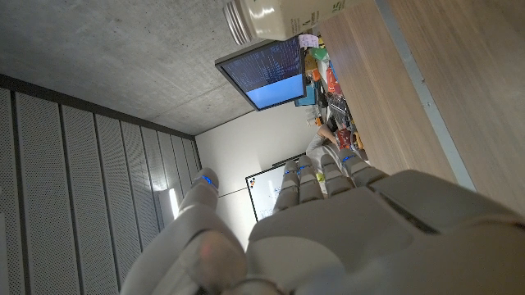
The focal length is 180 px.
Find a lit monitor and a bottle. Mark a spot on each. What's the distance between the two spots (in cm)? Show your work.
Lit monitor: pixel (267, 70), depth ~ 89.0 cm
Bottle: pixel (279, 16), depth ~ 16.7 cm
Gap in the image plane ~ 27.2 cm
Depth gap = 89.0 - 16.7 = 72.3 cm
Total distance = sqrt(gap in the image plane**2 + depth gap**2) = sqrt(27.2**2 + 72.3**2) = 77.2 cm
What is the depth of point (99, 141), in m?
1.404
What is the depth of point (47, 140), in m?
1.109
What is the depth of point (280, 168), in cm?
205.1
